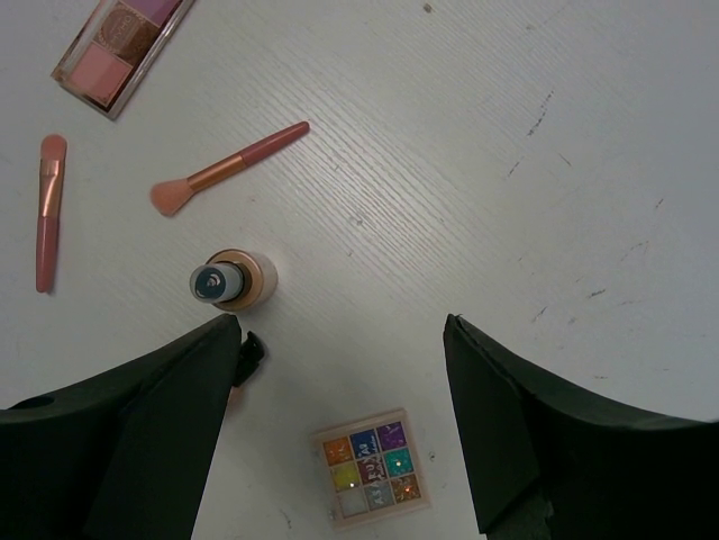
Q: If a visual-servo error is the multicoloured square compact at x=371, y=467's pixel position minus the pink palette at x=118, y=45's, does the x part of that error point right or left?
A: Right.
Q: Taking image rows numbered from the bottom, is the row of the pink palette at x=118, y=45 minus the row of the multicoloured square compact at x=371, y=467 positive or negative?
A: Positive.
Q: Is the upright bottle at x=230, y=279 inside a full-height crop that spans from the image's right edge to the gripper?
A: No.
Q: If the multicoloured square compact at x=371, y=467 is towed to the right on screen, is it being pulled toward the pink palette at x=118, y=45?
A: No.
